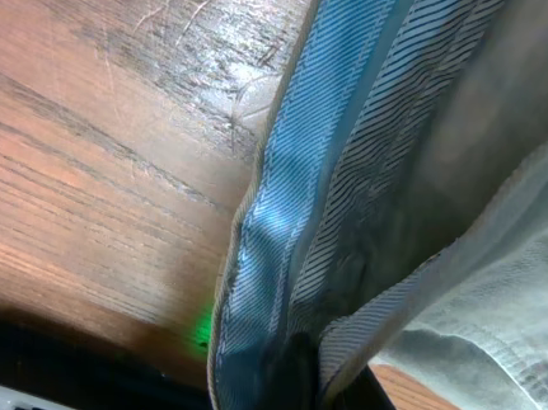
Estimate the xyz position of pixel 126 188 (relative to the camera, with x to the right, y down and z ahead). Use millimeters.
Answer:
(-49, -6, 147)

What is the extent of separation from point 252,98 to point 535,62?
75 millimetres

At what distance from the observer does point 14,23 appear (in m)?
0.116

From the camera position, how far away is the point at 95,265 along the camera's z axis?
17.6 centimetres

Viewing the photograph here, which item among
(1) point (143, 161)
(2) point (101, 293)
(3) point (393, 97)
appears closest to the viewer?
(3) point (393, 97)

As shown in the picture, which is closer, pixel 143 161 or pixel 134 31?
pixel 134 31

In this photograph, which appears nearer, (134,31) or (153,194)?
(134,31)

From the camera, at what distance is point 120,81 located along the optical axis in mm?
122

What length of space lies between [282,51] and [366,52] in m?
0.022

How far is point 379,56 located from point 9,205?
14.1 centimetres

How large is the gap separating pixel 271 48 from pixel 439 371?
14.6 centimetres

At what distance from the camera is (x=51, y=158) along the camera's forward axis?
0.144m

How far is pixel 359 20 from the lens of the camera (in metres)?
0.095

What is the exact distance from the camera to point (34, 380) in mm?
202

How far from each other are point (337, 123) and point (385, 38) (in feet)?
0.081

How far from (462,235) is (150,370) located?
176 mm

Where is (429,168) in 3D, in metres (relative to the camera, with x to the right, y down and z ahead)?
(0.047, -0.011, 0.119)

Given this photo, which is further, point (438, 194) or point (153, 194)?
point (153, 194)

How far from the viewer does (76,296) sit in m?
0.191

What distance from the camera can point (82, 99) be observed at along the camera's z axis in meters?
0.128

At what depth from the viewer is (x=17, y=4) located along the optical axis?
0.371 ft

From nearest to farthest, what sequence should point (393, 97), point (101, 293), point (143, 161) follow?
1. point (393, 97)
2. point (143, 161)
3. point (101, 293)

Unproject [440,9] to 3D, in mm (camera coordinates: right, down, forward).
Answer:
(39, -46, 92)
